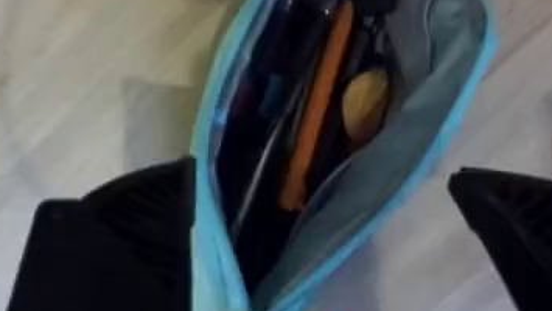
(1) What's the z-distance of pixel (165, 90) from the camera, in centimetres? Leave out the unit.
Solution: 33.1
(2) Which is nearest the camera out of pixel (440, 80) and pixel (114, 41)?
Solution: pixel (440, 80)
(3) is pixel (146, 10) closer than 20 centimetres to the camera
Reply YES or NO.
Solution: NO.
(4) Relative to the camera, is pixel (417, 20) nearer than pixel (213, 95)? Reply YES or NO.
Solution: NO.
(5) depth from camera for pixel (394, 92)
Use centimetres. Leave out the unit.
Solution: 32.1
